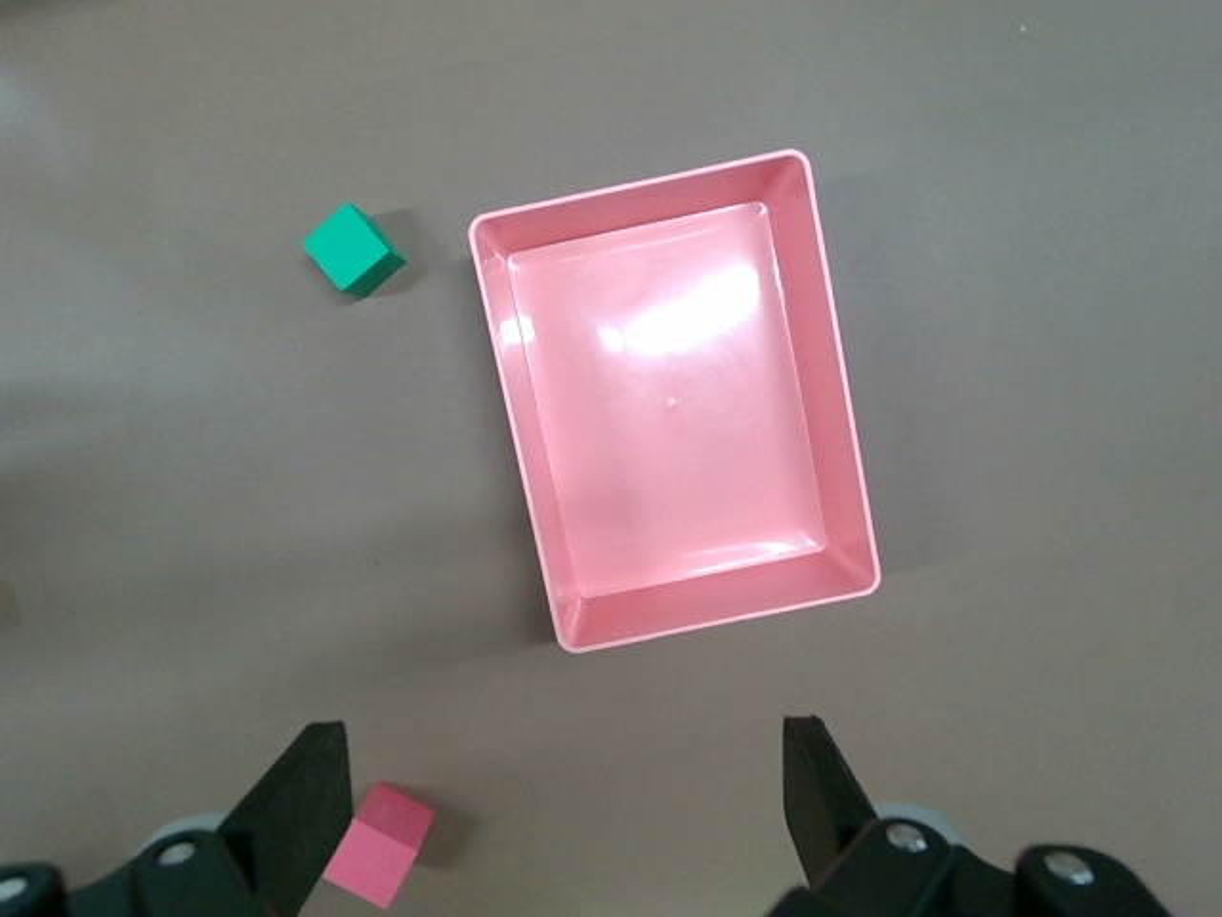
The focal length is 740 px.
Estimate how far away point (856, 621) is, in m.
0.641
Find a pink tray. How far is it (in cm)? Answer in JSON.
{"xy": [663, 314], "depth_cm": 60.9}
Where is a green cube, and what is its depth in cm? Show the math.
Position in the image: (346, 247)
Edge pixels: (326, 276), (377, 230)
Apparent span = √((377 - 326)² + (276 - 230)²) = 69 px
Physical span ≈ 5.3 cm
Depth = focal length × physical span / apparent span = 740 × 5.3 / 69 = 56.8 cm
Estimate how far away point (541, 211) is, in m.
0.515
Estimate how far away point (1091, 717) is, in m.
0.650
